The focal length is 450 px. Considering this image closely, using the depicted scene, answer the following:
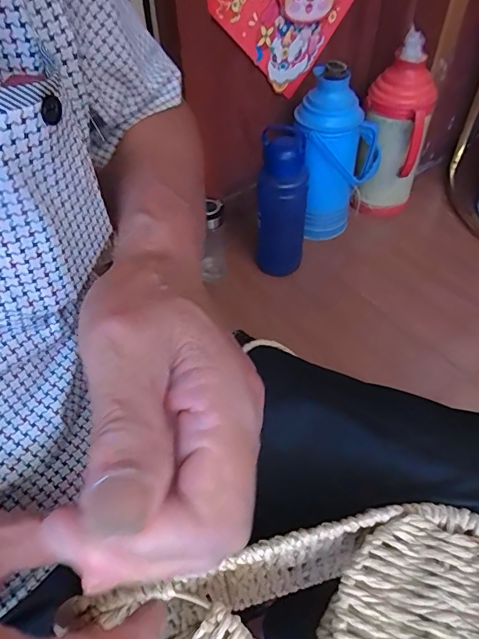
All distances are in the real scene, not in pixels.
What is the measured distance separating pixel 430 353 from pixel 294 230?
39.0cm

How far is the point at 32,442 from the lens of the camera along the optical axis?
0.245 meters

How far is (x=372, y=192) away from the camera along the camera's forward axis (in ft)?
3.680

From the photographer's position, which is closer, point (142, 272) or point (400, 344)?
point (142, 272)

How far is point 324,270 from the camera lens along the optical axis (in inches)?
45.27

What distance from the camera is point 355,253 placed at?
111.5cm

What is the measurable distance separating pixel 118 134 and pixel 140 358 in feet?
0.730

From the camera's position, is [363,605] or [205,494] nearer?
[205,494]

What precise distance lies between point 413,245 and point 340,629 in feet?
3.387

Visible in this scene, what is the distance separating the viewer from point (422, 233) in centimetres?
118.7

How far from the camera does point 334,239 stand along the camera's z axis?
1.146 m

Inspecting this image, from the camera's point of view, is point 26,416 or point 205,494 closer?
point 205,494

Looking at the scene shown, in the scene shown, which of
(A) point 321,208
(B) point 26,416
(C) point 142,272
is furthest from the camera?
(A) point 321,208

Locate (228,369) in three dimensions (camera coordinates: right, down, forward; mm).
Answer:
(-4, 18, 161)

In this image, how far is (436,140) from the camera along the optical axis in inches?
49.36

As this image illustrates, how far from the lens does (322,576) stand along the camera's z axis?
320 millimetres

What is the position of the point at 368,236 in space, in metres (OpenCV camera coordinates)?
(0.325, -0.209, 1.140)

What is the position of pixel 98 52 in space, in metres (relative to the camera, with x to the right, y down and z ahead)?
(-0.086, -0.162, 0.275)

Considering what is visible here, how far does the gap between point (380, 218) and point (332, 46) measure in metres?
0.424

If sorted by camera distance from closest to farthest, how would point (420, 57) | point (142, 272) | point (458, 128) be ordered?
point (142, 272) → point (420, 57) → point (458, 128)

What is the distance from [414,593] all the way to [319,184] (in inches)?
37.47

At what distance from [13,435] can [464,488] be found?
249mm

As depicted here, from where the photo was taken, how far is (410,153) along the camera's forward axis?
1.018 meters
